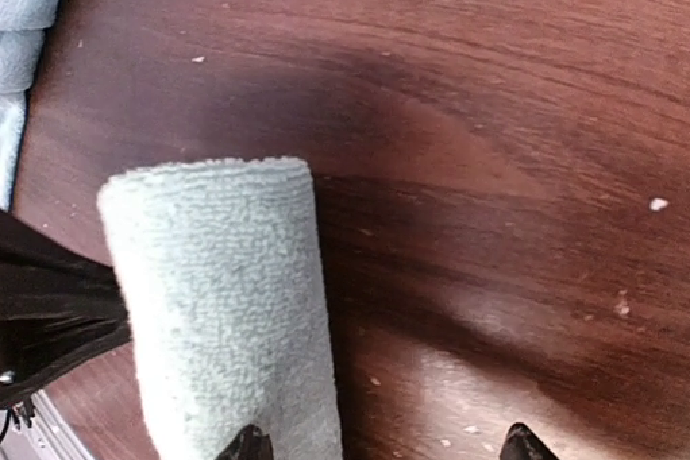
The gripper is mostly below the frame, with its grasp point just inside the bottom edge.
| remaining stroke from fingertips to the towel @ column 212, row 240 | 11 mm |
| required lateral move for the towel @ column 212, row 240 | left |
